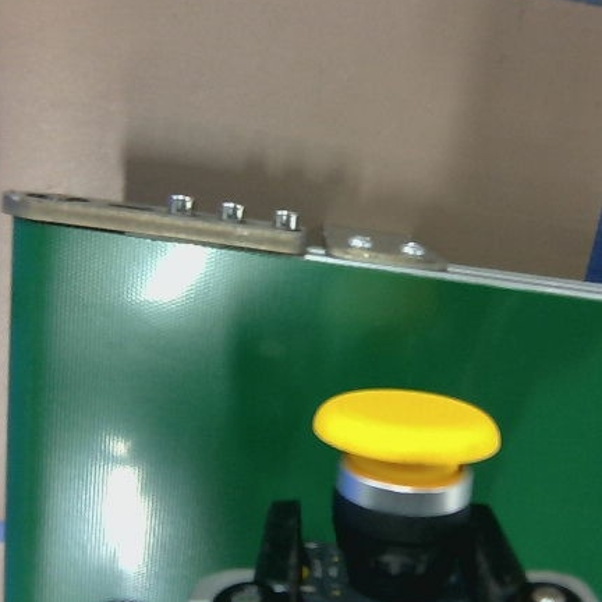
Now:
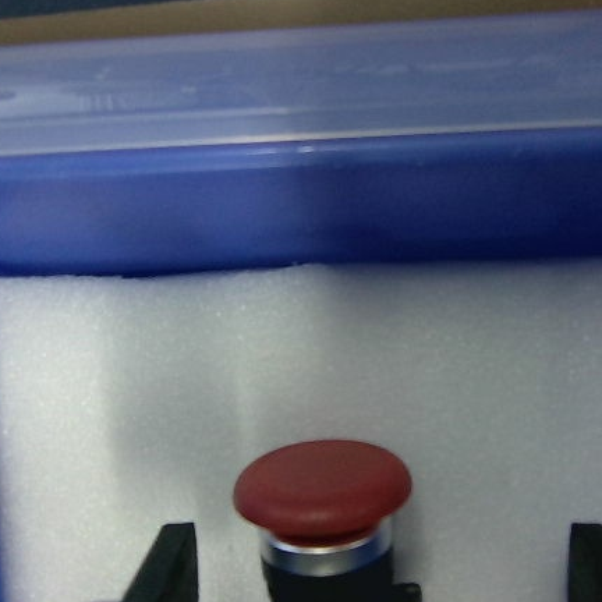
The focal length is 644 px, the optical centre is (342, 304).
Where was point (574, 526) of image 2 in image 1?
on the gripper
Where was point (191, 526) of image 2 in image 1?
on the gripper
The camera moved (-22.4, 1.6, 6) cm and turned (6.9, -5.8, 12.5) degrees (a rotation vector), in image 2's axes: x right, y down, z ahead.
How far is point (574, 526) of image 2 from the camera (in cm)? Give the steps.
In image 1: it moves with the camera, so can't triangulate
Depth ≈ 14.7 cm
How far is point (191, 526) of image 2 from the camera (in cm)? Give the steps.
In image 1: it moves with the camera, so can't triangulate
Depth ≈ 14.5 cm
